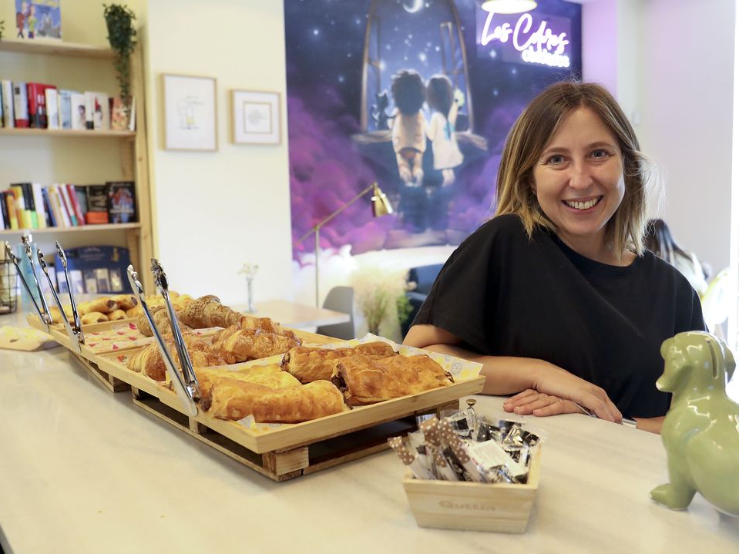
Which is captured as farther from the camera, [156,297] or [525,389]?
[156,297]

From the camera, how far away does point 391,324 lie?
18.6 ft

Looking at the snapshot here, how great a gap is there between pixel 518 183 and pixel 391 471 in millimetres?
899

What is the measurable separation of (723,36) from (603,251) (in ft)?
18.4

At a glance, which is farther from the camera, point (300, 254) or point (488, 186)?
point (488, 186)

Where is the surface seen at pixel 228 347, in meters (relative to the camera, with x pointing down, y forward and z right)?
(0.14, 1.41, -0.28)

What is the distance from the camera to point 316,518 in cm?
89

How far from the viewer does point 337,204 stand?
215 inches

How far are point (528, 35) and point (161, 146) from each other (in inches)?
151

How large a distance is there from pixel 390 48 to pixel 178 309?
4273 mm

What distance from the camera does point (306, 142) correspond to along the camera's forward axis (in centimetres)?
524

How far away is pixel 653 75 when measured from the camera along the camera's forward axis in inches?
269

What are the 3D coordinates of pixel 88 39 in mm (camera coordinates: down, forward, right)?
(-1485, 4495, -1757)

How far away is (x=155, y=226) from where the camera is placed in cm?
433

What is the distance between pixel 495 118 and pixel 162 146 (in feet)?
10.6

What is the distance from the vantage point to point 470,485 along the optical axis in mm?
820

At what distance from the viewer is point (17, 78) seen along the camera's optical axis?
4241 millimetres

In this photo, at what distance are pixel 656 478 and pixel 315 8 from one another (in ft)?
15.9

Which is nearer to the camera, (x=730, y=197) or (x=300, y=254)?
(x=300, y=254)

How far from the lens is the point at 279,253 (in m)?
4.76

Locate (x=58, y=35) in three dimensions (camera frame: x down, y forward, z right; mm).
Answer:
(-1399, 4161, -1793)

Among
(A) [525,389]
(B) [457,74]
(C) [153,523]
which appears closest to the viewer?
(C) [153,523]

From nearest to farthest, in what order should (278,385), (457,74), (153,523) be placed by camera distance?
(153,523), (278,385), (457,74)
